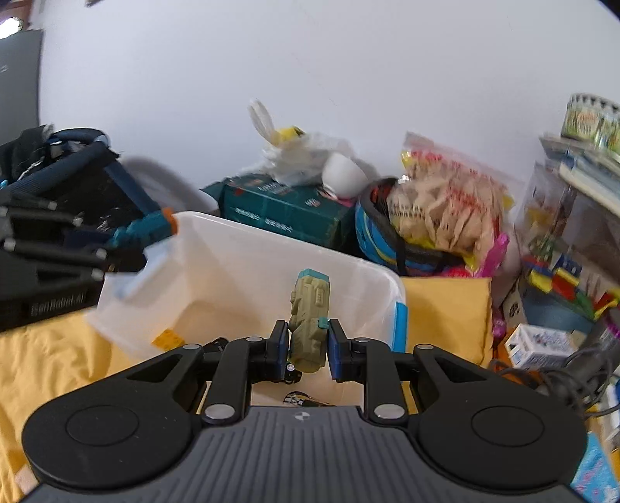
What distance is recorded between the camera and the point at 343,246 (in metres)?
0.54

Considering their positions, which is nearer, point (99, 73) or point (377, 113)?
point (377, 113)

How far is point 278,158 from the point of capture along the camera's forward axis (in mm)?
530

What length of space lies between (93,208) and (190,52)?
0.59 meters

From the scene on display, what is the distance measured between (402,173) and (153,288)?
0.53 meters

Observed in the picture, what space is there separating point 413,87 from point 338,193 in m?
0.28

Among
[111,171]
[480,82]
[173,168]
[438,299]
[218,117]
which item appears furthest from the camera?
[173,168]

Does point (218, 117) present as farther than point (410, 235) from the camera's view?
Yes

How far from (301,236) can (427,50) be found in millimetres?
465

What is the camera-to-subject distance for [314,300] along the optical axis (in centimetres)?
14.4

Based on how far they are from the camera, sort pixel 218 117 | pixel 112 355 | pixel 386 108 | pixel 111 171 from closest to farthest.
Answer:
pixel 112 355 → pixel 386 108 → pixel 111 171 → pixel 218 117

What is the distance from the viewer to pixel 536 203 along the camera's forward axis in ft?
1.27

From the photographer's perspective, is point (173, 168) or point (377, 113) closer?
point (377, 113)

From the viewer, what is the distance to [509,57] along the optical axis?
13.85 inches

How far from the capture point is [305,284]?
15.0 centimetres

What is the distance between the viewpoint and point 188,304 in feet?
1.22

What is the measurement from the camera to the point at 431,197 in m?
0.44

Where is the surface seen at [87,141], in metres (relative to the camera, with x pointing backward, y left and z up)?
(-0.685, 0.723, 0.394)

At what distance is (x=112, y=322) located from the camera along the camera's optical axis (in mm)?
217

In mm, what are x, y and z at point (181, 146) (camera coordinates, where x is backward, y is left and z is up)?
(-810, 401, 366)

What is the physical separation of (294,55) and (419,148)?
0.36 meters

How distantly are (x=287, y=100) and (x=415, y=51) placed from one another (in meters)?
0.32

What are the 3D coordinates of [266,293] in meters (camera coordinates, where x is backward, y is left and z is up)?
(-0.345, 0.049, -0.039)
